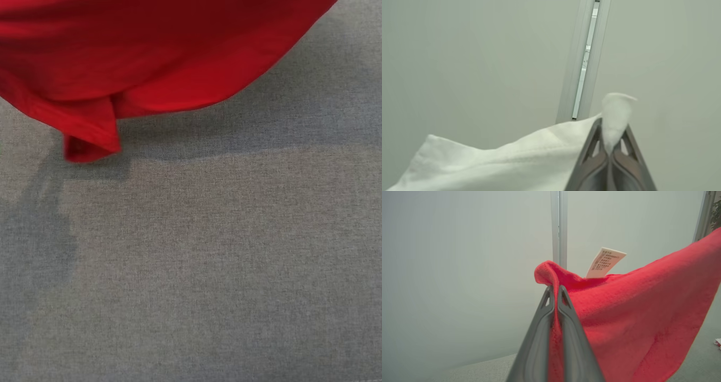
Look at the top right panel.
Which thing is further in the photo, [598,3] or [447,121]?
[447,121]

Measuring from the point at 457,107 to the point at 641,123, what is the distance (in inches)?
19.36

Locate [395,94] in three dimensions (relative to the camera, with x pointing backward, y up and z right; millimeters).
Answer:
(-795, 1, -439)

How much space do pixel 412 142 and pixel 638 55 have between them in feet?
2.149

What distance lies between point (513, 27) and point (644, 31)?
0.355 meters

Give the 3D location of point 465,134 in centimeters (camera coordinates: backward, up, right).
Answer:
(-70.3, -10.3, -22.3)

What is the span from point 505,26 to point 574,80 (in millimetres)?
252

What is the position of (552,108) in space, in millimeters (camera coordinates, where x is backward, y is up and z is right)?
(-641, -35, 4)

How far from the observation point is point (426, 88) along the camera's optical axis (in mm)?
766

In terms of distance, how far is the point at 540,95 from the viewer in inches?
25.81

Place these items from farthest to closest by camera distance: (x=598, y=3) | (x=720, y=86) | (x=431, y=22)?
1. (x=431, y=22)
2. (x=598, y=3)
3. (x=720, y=86)

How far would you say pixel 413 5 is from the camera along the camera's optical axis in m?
0.835

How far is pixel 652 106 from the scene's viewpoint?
562 mm

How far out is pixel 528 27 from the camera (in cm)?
70.2

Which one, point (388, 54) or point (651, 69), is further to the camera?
point (388, 54)

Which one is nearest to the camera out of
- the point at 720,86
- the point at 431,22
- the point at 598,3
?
the point at 720,86

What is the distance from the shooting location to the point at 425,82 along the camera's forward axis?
0.771 meters

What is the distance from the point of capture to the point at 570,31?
2.175 feet

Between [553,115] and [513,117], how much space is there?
0.105 m

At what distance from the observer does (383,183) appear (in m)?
0.757

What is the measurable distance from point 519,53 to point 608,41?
0.788 ft

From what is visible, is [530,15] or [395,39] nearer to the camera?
[530,15]

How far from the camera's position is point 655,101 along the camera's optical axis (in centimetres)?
56.2
